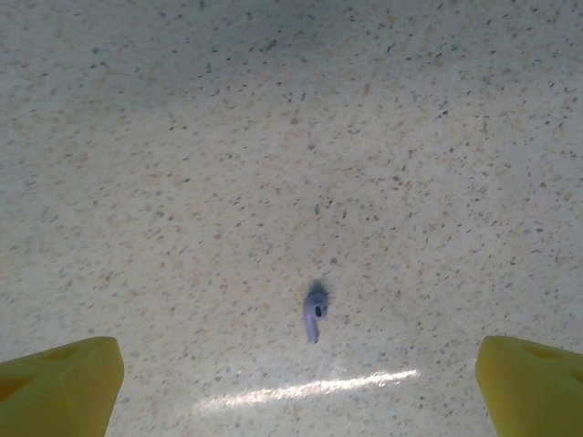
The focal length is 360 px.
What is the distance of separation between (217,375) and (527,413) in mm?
196

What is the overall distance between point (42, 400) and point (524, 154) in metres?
0.222

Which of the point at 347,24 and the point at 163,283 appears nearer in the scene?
the point at 347,24

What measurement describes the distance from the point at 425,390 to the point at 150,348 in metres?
0.178

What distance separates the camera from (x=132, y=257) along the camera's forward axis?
0.230 meters

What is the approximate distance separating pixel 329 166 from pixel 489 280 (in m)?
0.111

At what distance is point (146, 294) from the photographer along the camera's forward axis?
0.761ft

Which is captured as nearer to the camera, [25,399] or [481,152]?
[25,399]

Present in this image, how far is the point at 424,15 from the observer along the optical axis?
18.8cm

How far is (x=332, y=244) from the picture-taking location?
8.28 inches

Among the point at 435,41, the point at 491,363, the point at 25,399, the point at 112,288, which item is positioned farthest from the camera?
the point at 112,288

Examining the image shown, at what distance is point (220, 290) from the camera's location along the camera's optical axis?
0.224 metres

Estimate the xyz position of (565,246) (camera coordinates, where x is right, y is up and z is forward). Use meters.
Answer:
(0.149, -0.015, 0.192)

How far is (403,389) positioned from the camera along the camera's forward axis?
0.215 meters

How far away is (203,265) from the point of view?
22.4 centimetres

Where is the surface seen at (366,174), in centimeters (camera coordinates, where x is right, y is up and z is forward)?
(4.2, 2.5, 20.3)

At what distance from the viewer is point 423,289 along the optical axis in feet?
0.676

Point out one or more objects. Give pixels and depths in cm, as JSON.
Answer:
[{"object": "tiny purplish-grey stemmed earbud", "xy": [313, 321], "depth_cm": 21.1}, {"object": "speckled beige tabletop", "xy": [182, 137], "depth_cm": 21.6}]
